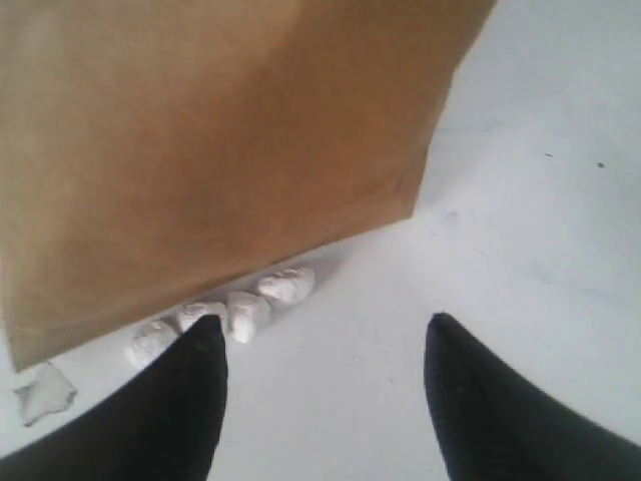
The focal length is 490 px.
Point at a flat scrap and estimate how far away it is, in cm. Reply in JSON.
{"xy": [40, 391], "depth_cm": 21.2}
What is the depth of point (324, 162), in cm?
16.9
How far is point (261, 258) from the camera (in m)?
0.22
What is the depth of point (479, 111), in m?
0.34
